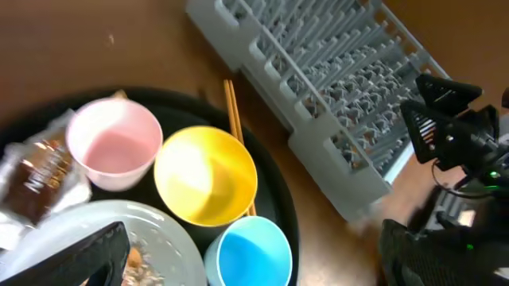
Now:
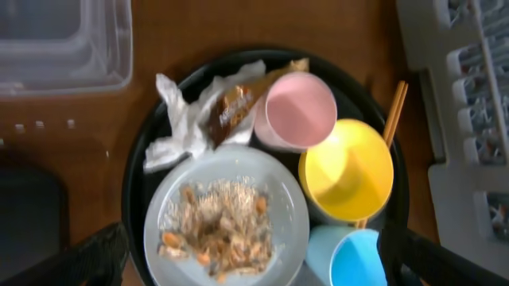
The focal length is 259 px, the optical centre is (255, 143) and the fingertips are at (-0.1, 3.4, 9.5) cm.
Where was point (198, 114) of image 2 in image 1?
out of view
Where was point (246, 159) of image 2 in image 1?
[96, 216]
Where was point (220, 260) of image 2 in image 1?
out of view
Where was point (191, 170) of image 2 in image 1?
[18, 263]
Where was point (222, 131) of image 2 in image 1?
[37, 200]
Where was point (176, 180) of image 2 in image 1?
out of view
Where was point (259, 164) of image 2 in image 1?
[114, 214]
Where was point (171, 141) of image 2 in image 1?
out of view
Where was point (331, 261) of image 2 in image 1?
[217, 263]
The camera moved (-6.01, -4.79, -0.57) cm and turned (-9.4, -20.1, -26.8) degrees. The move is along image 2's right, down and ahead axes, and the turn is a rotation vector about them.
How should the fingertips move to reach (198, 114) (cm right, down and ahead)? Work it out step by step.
Same point in image 1: out of view, so can't triangulate
Depth ≈ 26.7 cm
Right of the camera = (x - centre x) * depth / focal length = (198 - 255) * 26.7 / 259 = -5.9 cm
Down from the camera = (y - centre y) * depth / focal length = (114 - 143) * 26.7 / 259 = -3.0 cm
Offset = (right, down, depth) - fingertips = (-5.9, -3.0, 26.7) - (-0.1, 3.4, 9.5) = (-5.8, -6.4, 17.2) cm
Between the fingers? no
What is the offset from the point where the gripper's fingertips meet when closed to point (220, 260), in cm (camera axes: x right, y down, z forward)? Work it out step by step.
Same point in image 1: out of view, so can't triangulate
Depth ≈ 28.3 cm
Right of the camera = (x - centre x) * depth / focal length = (220 - 255) * 28.3 / 259 = -3.8 cm
Down from the camera = (y - centre y) * depth / focal length = (260 - 143) * 28.3 / 259 = 12.8 cm
Offset = (right, down, depth) - fingertips = (-3.8, 12.8, 28.3) - (-0.1, 3.4, 9.5) = (-3.7, 9.4, 18.8) cm
Between the fingers? no
